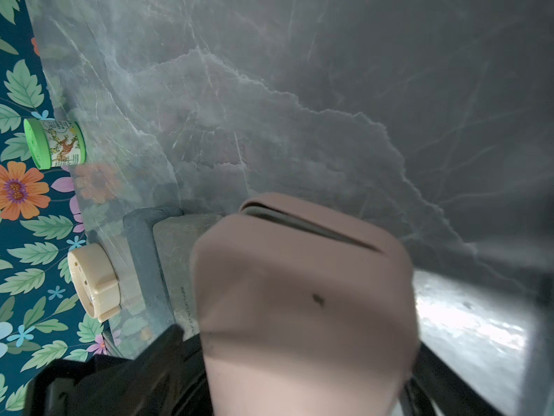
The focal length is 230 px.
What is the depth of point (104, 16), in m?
0.247
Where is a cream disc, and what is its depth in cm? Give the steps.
Position in the image: (93, 286)
Endpoints: (81, 247), (110, 317)
Size in the image = sqrt((110 - 81)**2 + (317 - 247)**2) = 76 px
Actual size ~ 13.0 cm
Distance = focal length * actual size / size in the image = 230 * 13.0 / 76 = 39.3 cm
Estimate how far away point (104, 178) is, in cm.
34.4
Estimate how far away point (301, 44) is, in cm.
12.7
